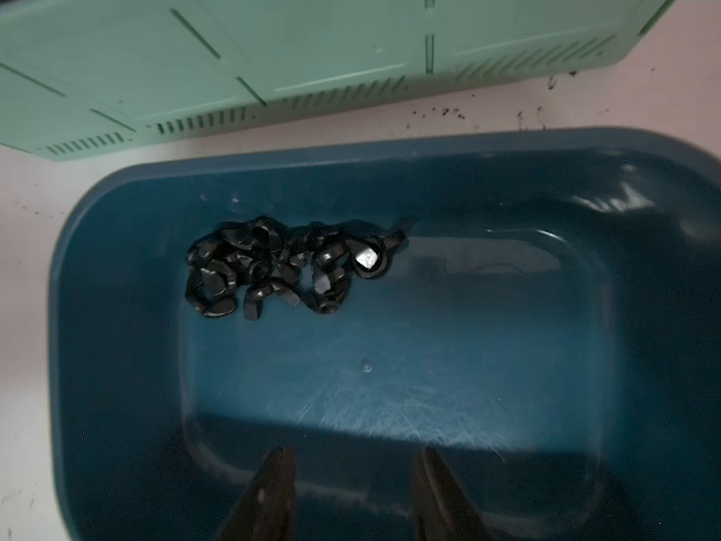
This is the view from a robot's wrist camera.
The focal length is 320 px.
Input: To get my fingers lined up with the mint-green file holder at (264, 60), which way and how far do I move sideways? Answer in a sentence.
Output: The lateral move that lines the hand up with the mint-green file holder at (264, 60) is 4.0 centimetres to the left.
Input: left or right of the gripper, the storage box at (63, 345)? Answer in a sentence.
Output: To center on the storage box at (63, 345), the arm must translate left.
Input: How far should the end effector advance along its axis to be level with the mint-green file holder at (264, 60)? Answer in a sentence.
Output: Along the gripper's pointing direction, the mint-green file holder at (264, 60) lies ahead of the fingertips by 9.2 centimetres.
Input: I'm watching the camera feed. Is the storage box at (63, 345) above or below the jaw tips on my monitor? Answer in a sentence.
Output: The storage box at (63, 345) appears above the jaw tips in the photo.
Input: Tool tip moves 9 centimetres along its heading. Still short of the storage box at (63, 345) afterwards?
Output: No.
